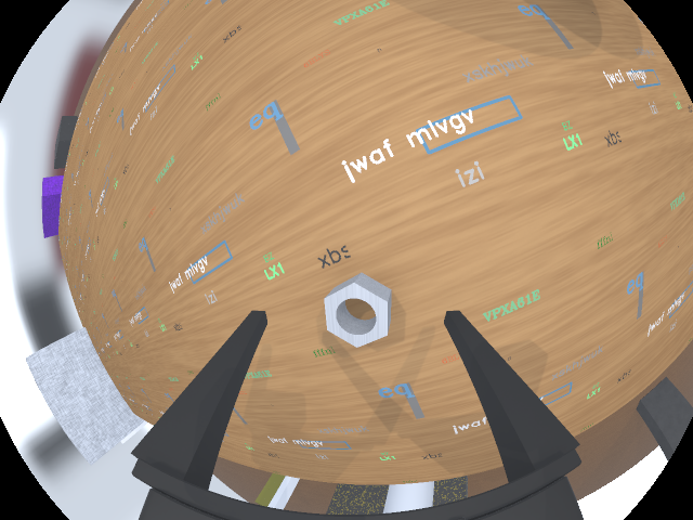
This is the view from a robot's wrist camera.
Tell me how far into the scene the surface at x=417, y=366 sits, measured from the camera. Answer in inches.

About 5.2 in.

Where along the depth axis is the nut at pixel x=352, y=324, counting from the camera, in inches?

Looks like 5.0 in.

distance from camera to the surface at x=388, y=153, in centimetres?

It's roughly 10.8 cm from the lens.

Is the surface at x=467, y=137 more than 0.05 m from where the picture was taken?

Yes.

